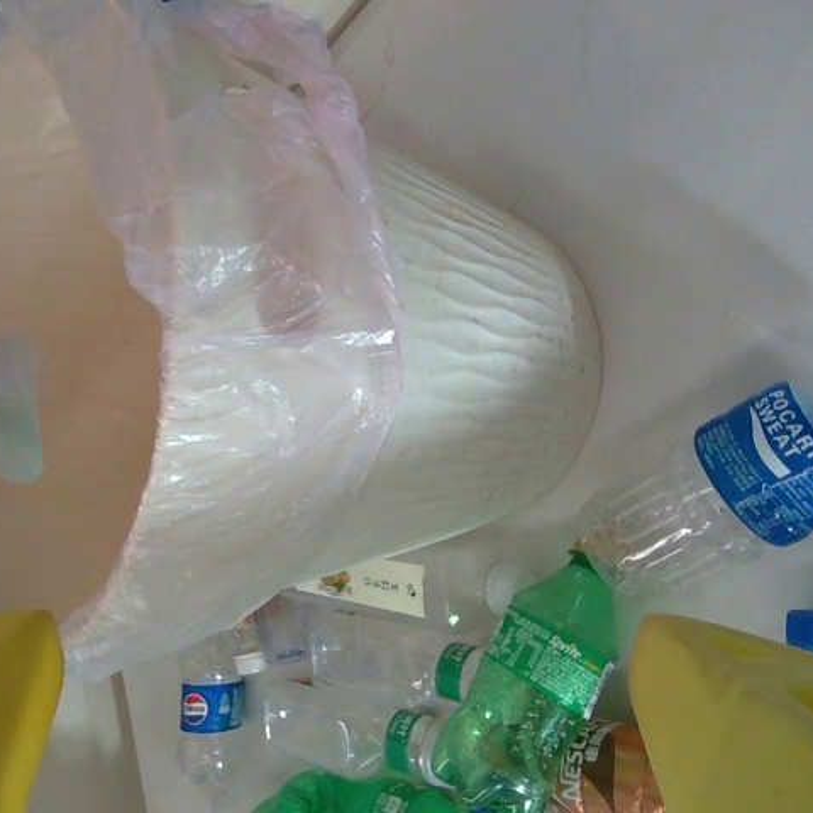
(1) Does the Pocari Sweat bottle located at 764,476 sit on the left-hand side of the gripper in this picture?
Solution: no
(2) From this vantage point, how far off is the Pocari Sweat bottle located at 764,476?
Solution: Roughly 279 millimetres from the viewpoint.
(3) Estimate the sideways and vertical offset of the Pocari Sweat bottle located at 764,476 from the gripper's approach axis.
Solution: Go 178 millimetres right and 80 millimetres down.
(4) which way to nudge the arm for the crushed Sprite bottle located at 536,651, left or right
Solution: The answer is right.
